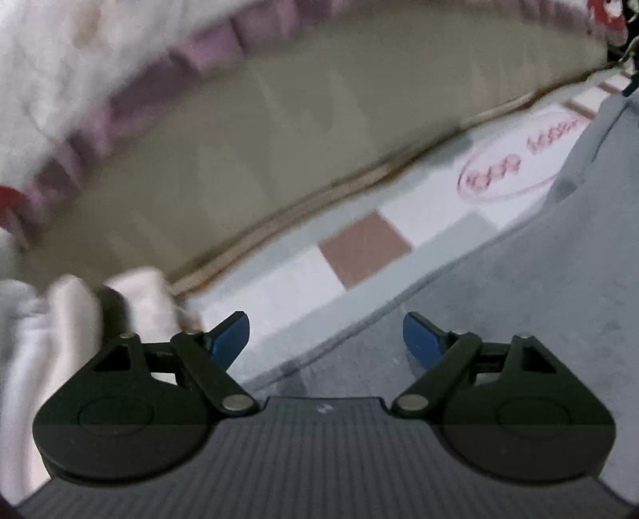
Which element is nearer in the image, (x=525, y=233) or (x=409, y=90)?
(x=525, y=233)

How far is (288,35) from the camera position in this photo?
0.714 ft

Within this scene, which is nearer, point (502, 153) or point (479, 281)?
point (479, 281)

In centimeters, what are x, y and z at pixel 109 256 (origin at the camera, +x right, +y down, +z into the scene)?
(-25.3, 0.4, 28.0)

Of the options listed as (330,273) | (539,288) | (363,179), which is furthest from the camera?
(363,179)

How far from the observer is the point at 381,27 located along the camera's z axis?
24.0 centimetres

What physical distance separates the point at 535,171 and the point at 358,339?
0.801ft

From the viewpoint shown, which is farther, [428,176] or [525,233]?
[428,176]

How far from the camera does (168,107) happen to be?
0.712 feet

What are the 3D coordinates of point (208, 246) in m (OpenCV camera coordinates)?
(-0.137, -0.007, 0.326)

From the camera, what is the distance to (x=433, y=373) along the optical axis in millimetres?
74

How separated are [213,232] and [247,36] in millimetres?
210

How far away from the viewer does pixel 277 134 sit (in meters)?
0.280

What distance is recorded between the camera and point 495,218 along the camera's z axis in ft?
0.742

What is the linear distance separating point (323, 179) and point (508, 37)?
0.352m

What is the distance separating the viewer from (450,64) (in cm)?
29.2

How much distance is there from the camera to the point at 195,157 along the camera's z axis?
261 mm

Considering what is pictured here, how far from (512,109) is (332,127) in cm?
27.1

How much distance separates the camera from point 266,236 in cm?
30.2

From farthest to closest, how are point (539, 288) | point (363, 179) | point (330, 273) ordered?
point (363, 179) → point (330, 273) → point (539, 288)

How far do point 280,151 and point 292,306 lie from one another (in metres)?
0.159

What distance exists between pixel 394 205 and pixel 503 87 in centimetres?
29.2

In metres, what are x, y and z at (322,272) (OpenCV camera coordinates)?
(-0.004, 0.016, 0.250)
